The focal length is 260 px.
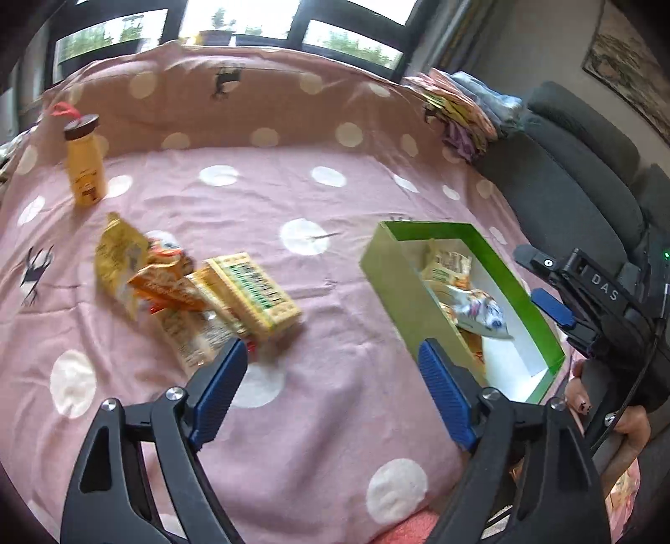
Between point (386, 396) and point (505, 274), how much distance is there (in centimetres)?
26.4

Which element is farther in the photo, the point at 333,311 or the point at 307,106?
the point at 307,106

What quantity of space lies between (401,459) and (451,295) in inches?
7.91

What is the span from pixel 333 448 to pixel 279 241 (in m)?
0.245

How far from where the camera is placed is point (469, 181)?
2.257 ft

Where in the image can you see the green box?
(468, 289)

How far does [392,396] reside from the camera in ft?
0.741

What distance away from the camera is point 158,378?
17.1cm

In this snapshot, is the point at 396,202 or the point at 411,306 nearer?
the point at 411,306

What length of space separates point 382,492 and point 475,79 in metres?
1.143

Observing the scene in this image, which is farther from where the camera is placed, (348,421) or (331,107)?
(331,107)

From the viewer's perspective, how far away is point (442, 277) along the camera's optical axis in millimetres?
331

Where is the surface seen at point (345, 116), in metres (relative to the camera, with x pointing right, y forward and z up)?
(0.023, 0.542, 0.384)

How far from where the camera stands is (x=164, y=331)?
0.637 ft

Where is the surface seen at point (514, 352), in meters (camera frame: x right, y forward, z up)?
(0.275, 0.312, -0.121)

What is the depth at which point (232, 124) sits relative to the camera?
454 millimetres

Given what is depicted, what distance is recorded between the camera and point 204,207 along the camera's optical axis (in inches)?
12.49

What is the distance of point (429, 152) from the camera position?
0.675m
